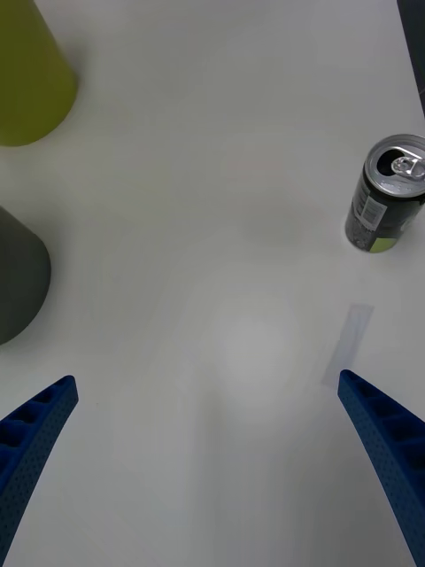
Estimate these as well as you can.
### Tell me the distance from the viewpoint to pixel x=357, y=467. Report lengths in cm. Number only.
28.9

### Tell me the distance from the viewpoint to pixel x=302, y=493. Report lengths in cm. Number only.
29.2

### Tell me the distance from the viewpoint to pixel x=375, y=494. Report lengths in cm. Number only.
28.1

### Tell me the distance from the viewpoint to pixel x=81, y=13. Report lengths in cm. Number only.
54.2

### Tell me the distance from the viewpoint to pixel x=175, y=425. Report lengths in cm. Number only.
33.1

